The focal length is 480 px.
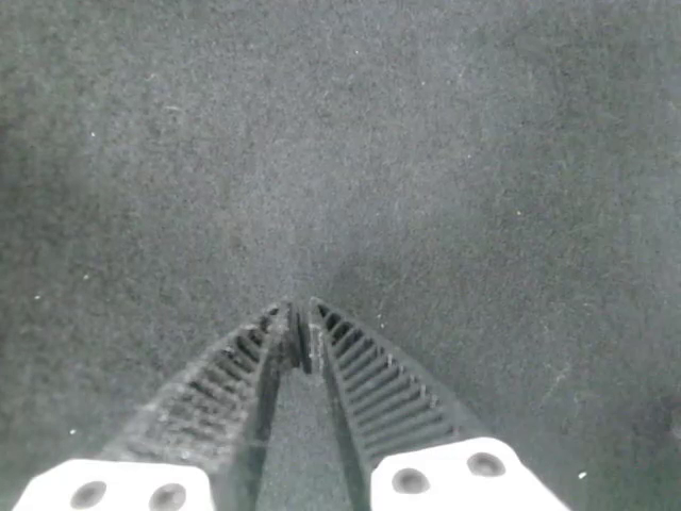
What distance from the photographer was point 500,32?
154 millimetres

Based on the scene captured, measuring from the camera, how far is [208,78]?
0.487 ft

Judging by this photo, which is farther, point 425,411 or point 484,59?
point 484,59

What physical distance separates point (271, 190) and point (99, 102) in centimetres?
5.8

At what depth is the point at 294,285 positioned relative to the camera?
14.7cm

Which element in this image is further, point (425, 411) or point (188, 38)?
point (188, 38)

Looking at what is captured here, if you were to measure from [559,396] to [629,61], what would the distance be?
109 millimetres

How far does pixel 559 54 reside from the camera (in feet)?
0.508

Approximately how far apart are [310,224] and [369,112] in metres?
0.040

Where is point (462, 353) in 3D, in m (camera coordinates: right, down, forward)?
(0.039, 0.032, 0.149)

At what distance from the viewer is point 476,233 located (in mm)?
151

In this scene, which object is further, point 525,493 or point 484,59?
point 484,59

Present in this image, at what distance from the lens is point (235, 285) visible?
0.478 feet

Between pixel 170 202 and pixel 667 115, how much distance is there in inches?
6.29

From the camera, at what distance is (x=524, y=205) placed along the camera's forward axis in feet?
0.499

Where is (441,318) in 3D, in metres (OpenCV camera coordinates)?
(0.033, 0.022, 0.149)

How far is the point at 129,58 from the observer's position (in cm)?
14.8

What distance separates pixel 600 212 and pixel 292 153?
99 mm

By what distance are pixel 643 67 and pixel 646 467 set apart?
0.127 metres

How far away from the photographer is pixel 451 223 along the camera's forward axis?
150mm

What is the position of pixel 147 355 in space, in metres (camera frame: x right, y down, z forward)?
(-0.055, 0.032, 0.143)
